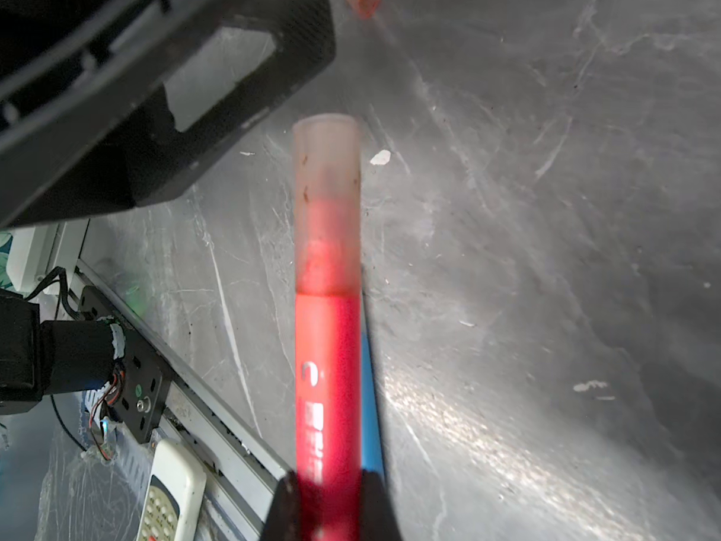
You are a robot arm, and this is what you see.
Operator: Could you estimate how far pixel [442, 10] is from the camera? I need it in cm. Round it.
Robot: About 22 centimeters.
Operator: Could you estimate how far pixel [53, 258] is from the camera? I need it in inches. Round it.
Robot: 18 inches or so.
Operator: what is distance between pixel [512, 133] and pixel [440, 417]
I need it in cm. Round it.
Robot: Roughly 13 centimeters.
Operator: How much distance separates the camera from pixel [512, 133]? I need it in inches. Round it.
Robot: It's roughly 8 inches from the lens.
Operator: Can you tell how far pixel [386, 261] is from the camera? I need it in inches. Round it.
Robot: It's roughly 9 inches from the lens.
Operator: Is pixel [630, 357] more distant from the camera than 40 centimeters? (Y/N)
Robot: N
